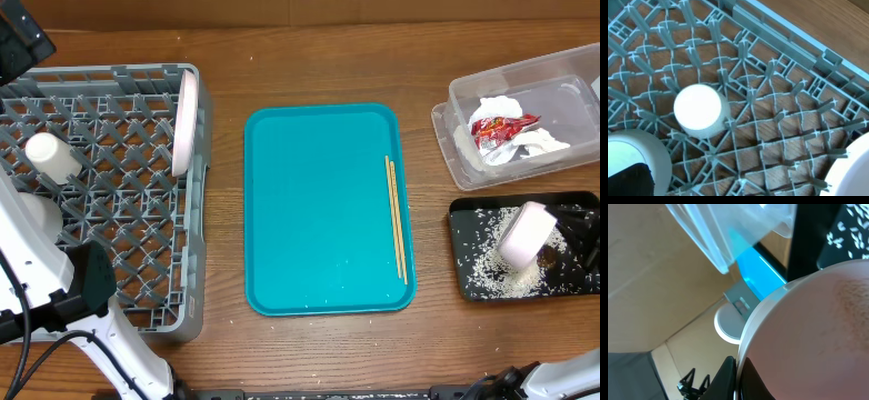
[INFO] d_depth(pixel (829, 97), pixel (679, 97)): 105 millimetres.
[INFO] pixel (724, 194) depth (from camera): 460 millimetres.
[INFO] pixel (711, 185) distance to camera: 462 millimetres.
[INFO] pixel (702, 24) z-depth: 508 millimetres.
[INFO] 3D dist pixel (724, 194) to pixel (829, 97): 230 millimetres.
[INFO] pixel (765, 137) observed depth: 476 millimetres.
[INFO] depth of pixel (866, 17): 531 millimetres.
